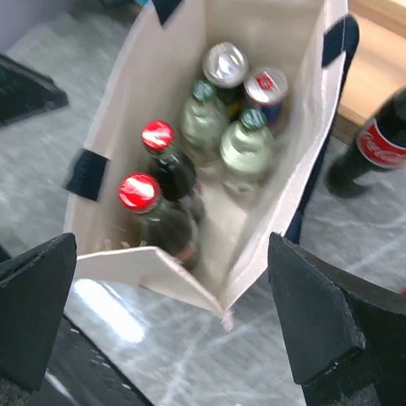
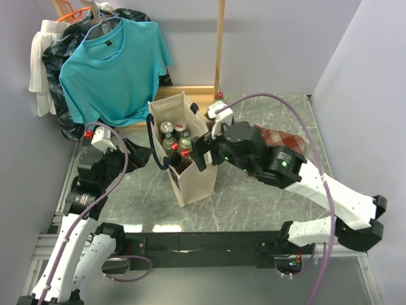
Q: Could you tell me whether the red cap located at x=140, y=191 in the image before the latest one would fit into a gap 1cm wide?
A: No.
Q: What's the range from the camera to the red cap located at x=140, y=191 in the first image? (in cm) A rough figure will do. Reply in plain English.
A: Depth: 22cm.
